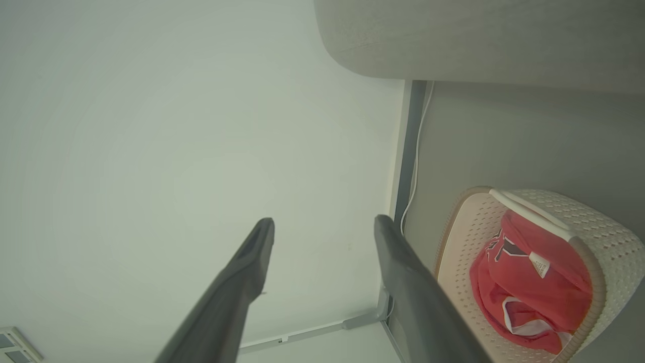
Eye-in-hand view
Which has the larger distance to the camera, the surface at (x=474, y=32) or the surface at (x=186, y=194)?

The surface at (x=186, y=194), by depth.

What distance is the surface at (x=372, y=139) from the camera at? No need to be exact.

I'd estimate 742 mm.

how much farther is the surface at (x=376, y=322) compared to the surface at (x=506, y=138)
No need to be exact.

About 578 mm.

Could you estimate how far the surface at (x=594, y=227) is from the camera? No need to be exact.

It's 294 mm away.

From the camera, how far is the surface at (x=581, y=196)? No need to be exact.

369 mm or so.

